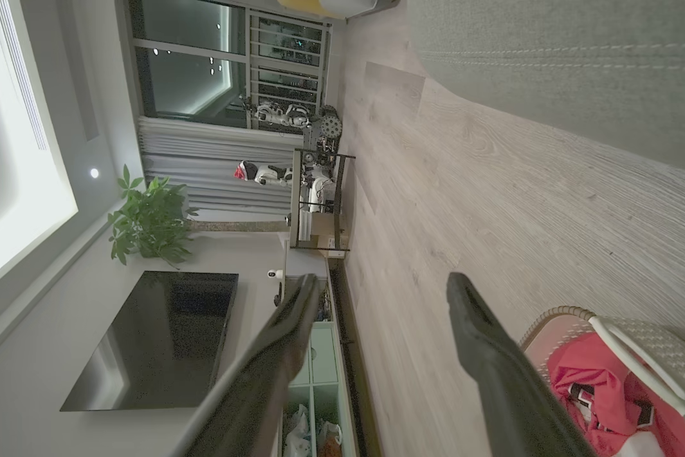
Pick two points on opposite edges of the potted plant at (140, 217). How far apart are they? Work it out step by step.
True size ≈ 82.5 cm
Endpoints: (111, 213), (189, 226)
Size in pixels = √((189 − 111)² + (226 − 213)²) = 79 px
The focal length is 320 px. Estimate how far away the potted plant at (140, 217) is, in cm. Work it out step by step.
Distance from the camera = focal length × true size / size in pixels = 320 × 82.5 / 79 = 334.2 cm
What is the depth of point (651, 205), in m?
0.435
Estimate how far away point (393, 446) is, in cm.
142.9
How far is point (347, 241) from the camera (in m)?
2.650
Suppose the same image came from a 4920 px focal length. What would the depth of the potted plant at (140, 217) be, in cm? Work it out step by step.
Distance from the camera = focal length × true size / size in pixels = 4920 × 82.5 / 79 = 5138.0 cm
